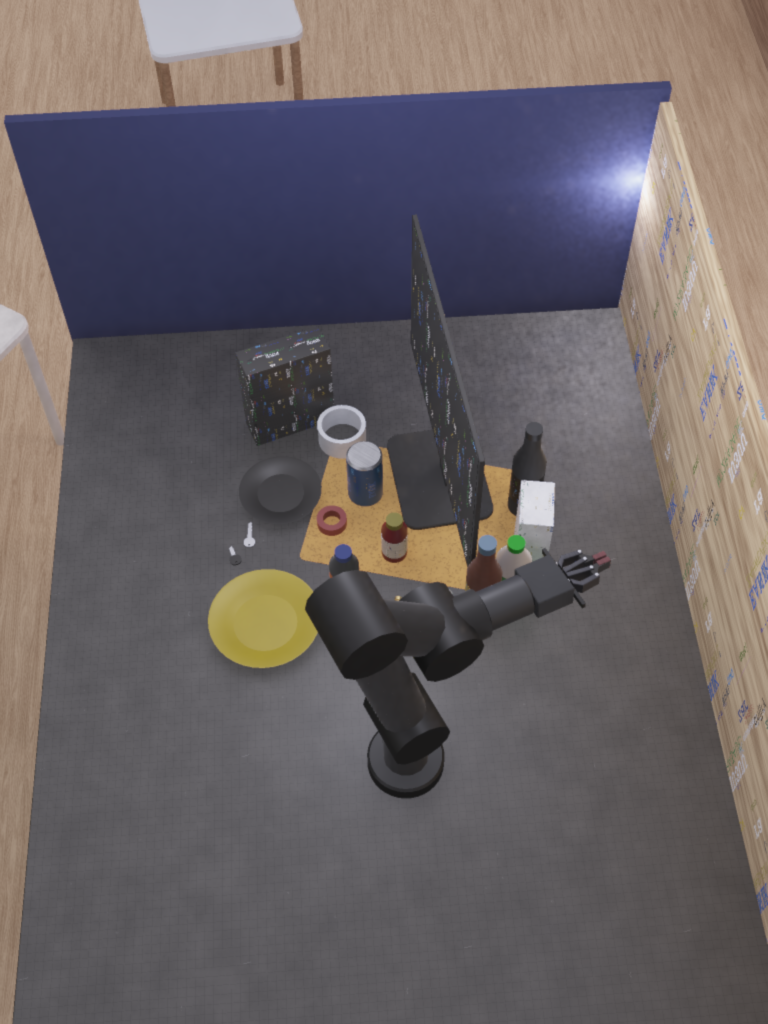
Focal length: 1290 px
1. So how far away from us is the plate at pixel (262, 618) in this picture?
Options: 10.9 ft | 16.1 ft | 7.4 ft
7.4 ft
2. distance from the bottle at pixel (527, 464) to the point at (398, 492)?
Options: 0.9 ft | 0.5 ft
0.9 ft
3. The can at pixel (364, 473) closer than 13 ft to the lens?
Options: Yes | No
Yes
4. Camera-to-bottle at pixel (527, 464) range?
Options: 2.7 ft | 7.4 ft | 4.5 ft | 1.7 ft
7.4 ft
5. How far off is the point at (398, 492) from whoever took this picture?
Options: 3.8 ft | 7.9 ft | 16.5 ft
7.9 ft
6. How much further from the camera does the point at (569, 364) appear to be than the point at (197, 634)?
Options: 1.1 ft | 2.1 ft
1.1 ft
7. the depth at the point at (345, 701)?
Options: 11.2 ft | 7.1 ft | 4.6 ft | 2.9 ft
7.1 ft
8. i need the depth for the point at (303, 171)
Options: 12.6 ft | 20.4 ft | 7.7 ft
7.7 ft
